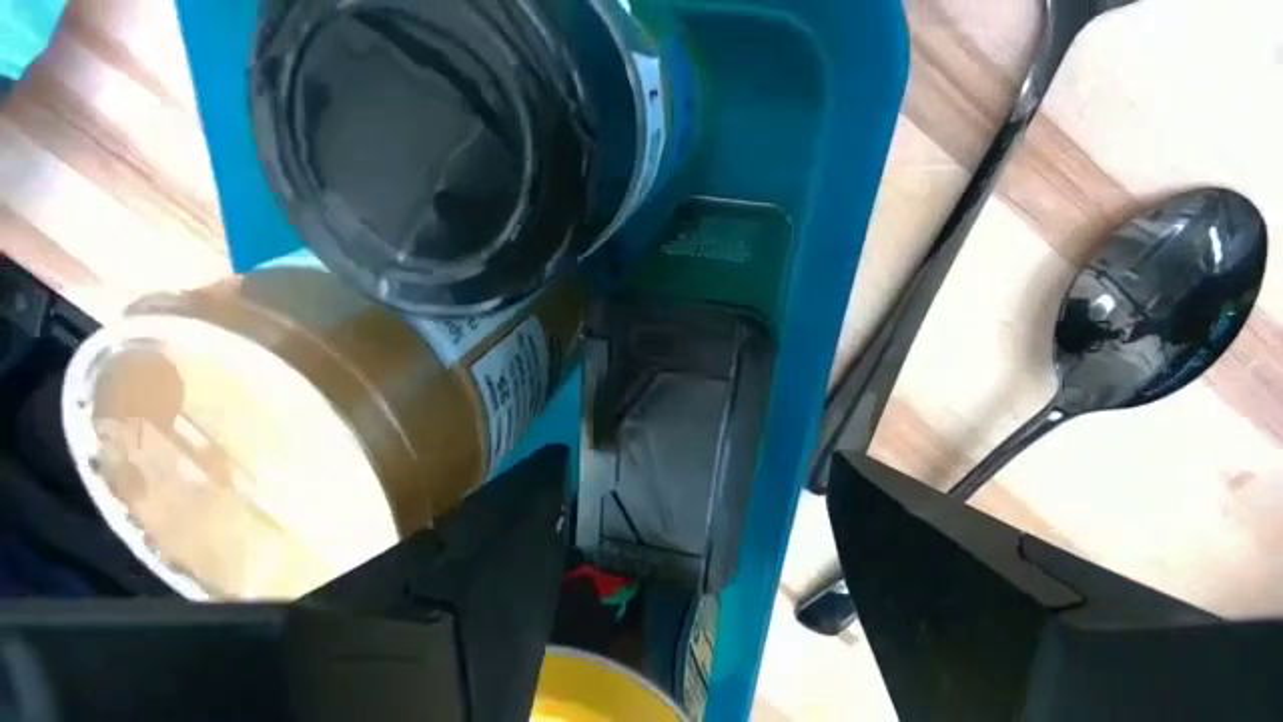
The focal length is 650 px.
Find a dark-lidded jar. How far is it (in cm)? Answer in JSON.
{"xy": [432, 129], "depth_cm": 7.5}
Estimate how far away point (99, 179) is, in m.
0.219
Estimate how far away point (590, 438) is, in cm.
12.4
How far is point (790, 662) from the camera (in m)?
0.240
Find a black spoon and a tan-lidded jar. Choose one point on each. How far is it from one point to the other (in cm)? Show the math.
Black spoon: at (1143, 323), depth ≈ 15.6 cm
Tan-lidded jar: at (223, 452), depth ≈ 9.5 cm
Gap across the image ≈ 18.4 cm
Depth gap = 15.6 - 9.5 = 6.1 cm
Straight-line distance = sqrt(gap across the image^2 + depth gap^2) = sqrt(18.4^2 + 6.1^2) = 19.4 cm
